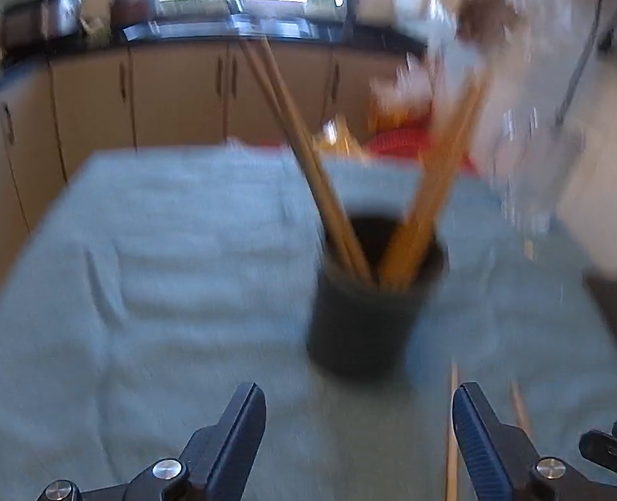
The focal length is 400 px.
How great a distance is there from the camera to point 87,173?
1.584 feet

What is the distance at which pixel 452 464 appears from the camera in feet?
0.723

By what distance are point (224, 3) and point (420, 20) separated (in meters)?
0.925

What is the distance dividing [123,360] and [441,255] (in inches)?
9.36

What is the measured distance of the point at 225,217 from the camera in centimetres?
42.2

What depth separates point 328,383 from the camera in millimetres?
270

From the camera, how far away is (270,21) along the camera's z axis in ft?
4.845

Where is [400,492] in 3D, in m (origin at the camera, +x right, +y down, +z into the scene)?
(0.053, 0.148, 0.206)

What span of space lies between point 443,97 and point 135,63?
3.562ft

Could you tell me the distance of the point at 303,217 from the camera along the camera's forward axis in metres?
0.438

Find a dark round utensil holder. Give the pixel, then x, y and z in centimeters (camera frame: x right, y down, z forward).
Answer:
[371, 298], at (3.5, 2.6, 21.7)

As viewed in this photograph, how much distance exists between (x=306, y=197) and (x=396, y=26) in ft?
5.052

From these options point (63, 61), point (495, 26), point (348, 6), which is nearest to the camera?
point (495, 26)

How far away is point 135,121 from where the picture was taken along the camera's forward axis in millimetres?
1375

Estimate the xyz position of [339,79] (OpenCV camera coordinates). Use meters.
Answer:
(0.099, -0.633, 1.363)

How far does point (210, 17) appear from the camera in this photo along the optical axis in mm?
1579

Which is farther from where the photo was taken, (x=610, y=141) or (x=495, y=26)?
(x=495, y=26)

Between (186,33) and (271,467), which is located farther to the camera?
(186,33)
